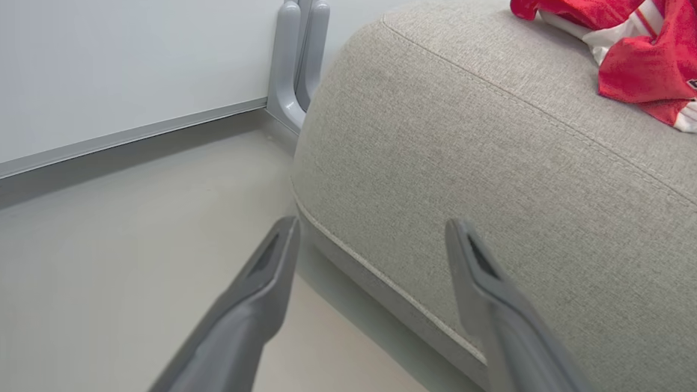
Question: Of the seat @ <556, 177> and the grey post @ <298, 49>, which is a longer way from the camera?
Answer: the grey post

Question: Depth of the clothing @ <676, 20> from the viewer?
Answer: 23.8 centimetres

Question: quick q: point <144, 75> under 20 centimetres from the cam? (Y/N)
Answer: N

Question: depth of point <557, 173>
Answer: 25.2 centimetres

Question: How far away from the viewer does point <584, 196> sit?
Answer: 24.5 centimetres

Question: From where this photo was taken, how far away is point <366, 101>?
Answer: 31.9 centimetres

